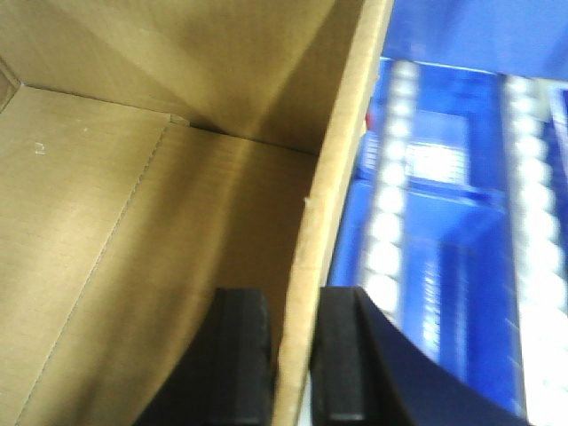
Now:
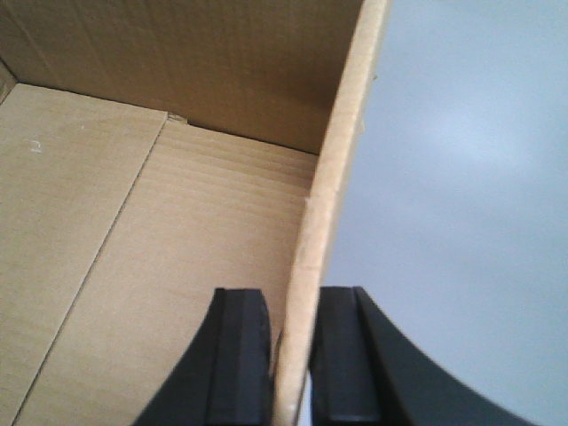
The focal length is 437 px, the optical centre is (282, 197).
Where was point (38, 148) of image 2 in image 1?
[42, 150]
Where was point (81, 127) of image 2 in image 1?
[83, 129]
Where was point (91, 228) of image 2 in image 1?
[94, 229]
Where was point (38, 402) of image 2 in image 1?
[41, 402]
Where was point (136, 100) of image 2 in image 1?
[138, 102]
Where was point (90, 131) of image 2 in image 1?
[92, 133]
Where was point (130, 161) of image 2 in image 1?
[132, 162]
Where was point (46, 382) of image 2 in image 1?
[49, 383]
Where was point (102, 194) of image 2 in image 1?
[105, 196]
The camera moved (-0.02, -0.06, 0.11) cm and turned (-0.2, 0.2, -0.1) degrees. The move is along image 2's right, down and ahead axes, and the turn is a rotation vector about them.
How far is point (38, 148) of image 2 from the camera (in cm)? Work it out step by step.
In image 1: (42, 150)
Lens distortion: small
Corrected for the turn = (42, 150) rotated by (0.2, -0.2, 0.1) degrees = (40, 148)
Disparity in x = 40 - 38 = 2 px, too small to triangulate
Depth ~ 34.0 cm
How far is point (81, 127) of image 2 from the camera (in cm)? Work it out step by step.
In image 1: (83, 129)
Lens distortion: small
Corrected for the turn = (83, 129) rotated by (0.2, -0.2, 0.1) degrees = (81, 127)
Disparity in x = 81 - 81 = 0 px, too small to triangulate
Depth ~ 34.8 cm
